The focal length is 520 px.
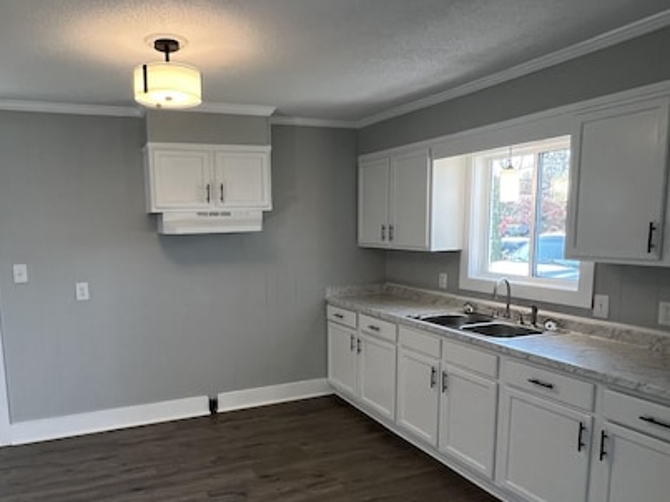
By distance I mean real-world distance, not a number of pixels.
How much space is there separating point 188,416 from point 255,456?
0.92 meters

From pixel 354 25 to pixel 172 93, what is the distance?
0.87 meters

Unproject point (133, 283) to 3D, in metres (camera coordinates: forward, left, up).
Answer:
(3.81, 1.56, -0.25)

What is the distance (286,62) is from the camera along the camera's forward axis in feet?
9.45

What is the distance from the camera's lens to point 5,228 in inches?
133

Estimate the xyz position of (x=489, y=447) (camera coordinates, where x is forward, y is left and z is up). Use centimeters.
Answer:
(292, -83, -109)

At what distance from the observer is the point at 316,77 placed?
126 inches

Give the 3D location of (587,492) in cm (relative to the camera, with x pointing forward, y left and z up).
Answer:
(244, -112, -110)

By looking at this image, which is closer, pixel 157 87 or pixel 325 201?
pixel 157 87

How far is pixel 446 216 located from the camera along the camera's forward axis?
3.92m

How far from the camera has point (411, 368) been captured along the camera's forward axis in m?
3.52

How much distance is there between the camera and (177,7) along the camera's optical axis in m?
2.08

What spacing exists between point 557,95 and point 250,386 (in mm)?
3024

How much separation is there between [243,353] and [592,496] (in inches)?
105

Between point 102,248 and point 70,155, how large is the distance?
0.70 metres

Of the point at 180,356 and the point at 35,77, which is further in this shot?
the point at 180,356

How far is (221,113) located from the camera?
3.83 metres

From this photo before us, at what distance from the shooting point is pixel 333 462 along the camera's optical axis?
131 inches

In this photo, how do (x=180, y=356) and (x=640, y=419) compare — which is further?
(x=180, y=356)

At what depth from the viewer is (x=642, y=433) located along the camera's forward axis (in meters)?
2.23

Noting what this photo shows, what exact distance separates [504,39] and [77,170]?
2850 mm

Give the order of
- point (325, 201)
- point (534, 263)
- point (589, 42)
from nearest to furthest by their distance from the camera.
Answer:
point (589, 42) < point (534, 263) < point (325, 201)

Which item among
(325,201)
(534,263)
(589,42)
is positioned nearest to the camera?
(589,42)
